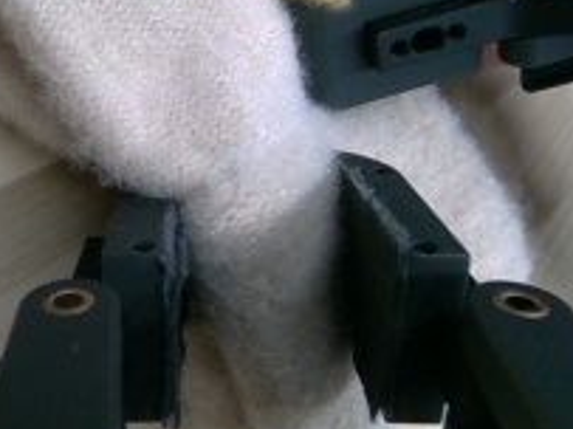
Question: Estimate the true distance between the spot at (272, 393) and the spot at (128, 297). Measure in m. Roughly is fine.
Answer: 0.03

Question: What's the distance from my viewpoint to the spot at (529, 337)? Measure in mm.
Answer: 65

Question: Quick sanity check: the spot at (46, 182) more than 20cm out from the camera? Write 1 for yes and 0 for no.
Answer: 0

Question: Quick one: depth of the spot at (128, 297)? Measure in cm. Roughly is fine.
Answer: 7

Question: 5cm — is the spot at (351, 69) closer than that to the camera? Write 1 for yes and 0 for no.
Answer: 0

